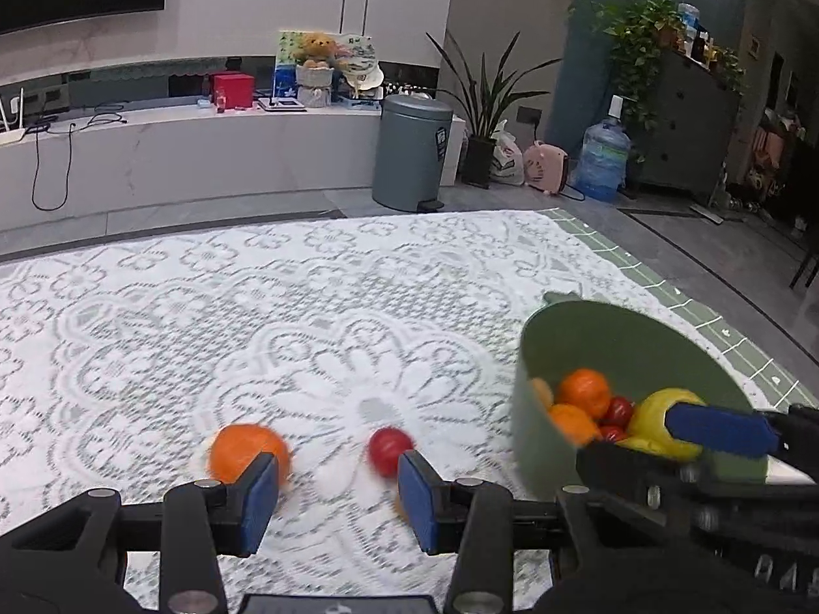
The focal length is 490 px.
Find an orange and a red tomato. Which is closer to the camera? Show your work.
Orange: at (238, 442), depth ≈ 26.0 cm
Red tomato: at (387, 442), depth ≈ 29.0 cm
Compare the depths: 26.0 < 29.0
Closer: orange
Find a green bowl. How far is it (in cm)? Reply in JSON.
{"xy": [640, 354], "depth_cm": 33.8}
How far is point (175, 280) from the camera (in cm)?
45.5
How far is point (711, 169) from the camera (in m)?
2.54
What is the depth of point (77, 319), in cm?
39.2
